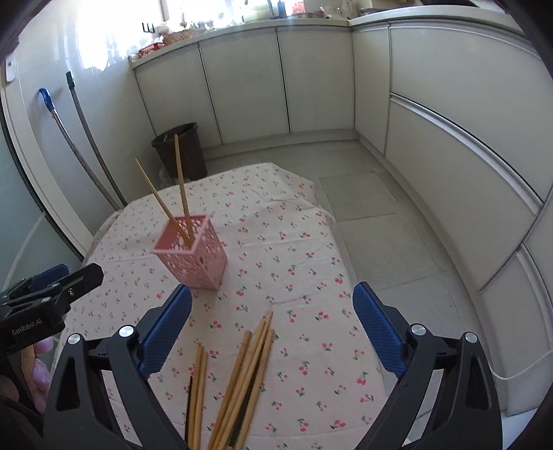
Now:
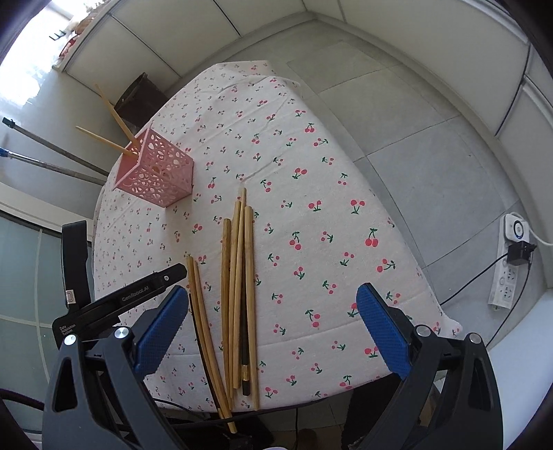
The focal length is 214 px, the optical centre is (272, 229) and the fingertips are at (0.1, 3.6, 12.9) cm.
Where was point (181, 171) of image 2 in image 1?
[216, 267]
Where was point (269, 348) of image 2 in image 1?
[257, 439]
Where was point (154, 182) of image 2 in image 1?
[193, 268]
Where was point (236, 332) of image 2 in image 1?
[231, 420]
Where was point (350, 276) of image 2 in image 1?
[339, 401]
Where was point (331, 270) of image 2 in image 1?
[326, 395]
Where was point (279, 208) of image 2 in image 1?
[297, 339]
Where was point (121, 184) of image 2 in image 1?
[162, 254]
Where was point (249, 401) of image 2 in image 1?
out of view
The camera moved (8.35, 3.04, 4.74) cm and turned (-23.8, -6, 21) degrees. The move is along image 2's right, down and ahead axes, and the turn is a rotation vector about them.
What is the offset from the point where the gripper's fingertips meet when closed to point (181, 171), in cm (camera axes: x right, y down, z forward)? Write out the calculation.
In image 1: (216, 267)
Lens distortion: too large to triangulate
Depth by eye ≈ 28.6 cm
Right of the camera ≈ -13.4 cm
Down from the camera ≈ -8.4 cm
Offset = (right, down, depth) - fingertips = (-13.4, -8.4, 28.6) - (0.1, 3.6, 12.9) = (-13.5, -12.0, 15.7) cm
If I closed now, would that point be between the fingertips? no
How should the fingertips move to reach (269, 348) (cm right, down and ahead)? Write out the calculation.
In image 1: (257, 439)
Lens distortion: too large to triangulate
Depth by eye ≈ 19.6 cm
Right of the camera ≈ -0.4 cm
Down from the camera ≈ 12.3 cm
Offset = (right, down, depth) - fingertips = (-0.4, 12.3, 19.6) - (0.1, 3.6, 12.9) = (-0.5, 8.7, 6.7) cm
If I closed now, would that point be between the fingertips? no
